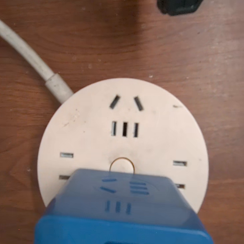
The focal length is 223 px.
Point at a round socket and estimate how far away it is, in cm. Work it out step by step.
Location: (91, 133)
Endpoints: (41, 140), (206, 146)
Size in the image = √((206 - 41)² + (146 - 140)²) = 165 px
Real size ≈ 10.5 cm
Distance from the camera = focal length × real size / size in the image = 223 × 10.5 / 165 = 14.2 cm
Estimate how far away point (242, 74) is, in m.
0.160
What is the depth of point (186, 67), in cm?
15.9
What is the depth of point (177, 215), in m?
0.081
